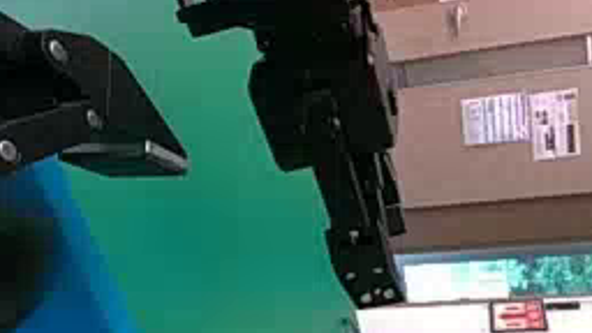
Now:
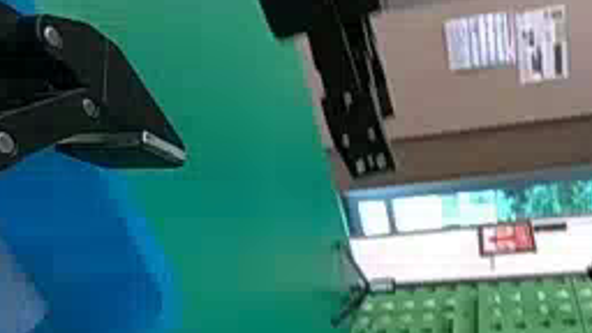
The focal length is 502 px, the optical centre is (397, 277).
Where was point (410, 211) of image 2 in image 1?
[420, 277]
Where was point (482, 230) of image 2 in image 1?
[492, 305]
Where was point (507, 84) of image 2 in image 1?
[520, 159]
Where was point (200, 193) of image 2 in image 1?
[205, 277]
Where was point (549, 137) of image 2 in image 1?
[561, 212]
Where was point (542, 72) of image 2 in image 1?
[555, 149]
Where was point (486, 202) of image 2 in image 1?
[498, 269]
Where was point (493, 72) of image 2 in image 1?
[507, 148]
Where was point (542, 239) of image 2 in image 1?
[554, 318]
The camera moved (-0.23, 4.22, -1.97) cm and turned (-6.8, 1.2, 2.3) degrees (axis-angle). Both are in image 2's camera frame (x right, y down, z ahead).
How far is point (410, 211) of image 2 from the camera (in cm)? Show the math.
In image 1: (420, 277)
Lens distortion: small
With the camera's turn undone = (420, 277) rotated by (6.8, -1.2, -2.3) degrees = (408, 216)
Shift in y = 216 - 211 = 5 px, too small to triangulate
Depth by eye ≈ 327.3 cm
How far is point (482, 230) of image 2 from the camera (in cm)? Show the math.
In image 1: (492, 305)
Lens distortion: small
With the camera's turn undone = (492, 305) rotated by (6.8, -1.2, -2.3) degrees = (481, 242)
Shift in y = 242 - 230 = 12 px
Pixels from centre = 242 - 277 = -35 px
Depth = (focal length * move down - pixels from centre * move ahead) / shift = (502 * 4.22 - (-35) * (-1.97)) / 12 = (2118.44 - 68.95) / 12 = 2049.49 / 12 = 170.8 cm
